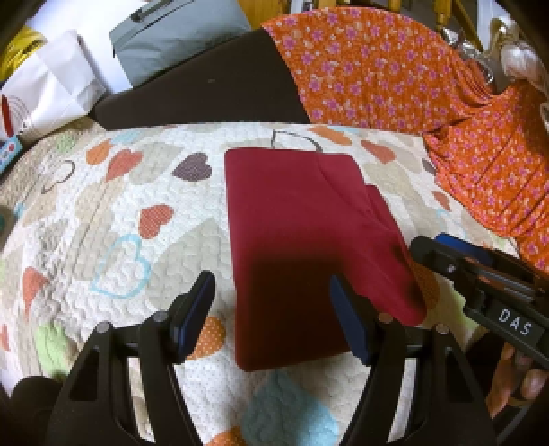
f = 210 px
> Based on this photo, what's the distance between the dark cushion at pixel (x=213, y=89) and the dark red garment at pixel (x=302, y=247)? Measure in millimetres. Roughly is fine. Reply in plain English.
Around 468 mm.
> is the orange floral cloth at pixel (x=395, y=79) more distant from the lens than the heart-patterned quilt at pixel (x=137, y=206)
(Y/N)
Y.
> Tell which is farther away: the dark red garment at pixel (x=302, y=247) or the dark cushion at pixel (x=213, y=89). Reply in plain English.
Looks like the dark cushion.
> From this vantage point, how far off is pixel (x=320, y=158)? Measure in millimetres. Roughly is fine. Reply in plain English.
Depth: 262 mm.
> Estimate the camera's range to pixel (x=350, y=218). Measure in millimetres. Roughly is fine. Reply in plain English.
Approximately 195 mm.
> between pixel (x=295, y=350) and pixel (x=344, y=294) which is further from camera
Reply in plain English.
Pixel (x=295, y=350) is further.
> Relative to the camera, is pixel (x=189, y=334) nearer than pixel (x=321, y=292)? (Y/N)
Y.
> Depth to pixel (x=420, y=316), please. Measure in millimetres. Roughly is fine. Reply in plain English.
The camera is 121 mm from pixel (x=420, y=316).
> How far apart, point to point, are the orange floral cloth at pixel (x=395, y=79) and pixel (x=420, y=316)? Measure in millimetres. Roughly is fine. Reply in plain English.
Around 588 mm, point to point.
